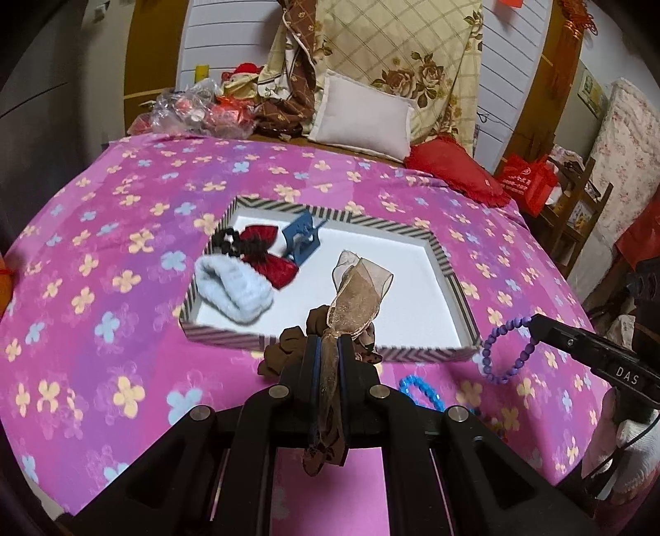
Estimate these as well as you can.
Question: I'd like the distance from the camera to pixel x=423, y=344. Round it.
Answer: 0.29 m

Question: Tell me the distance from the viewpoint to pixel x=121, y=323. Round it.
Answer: 0.21 m

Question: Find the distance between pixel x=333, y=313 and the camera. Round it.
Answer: 0.14 m

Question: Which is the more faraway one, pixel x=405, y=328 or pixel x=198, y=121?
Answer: Pixel x=198, y=121

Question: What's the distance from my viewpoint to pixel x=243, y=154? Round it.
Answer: 0.57 m

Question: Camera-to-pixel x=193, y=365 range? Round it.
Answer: 0.21 m

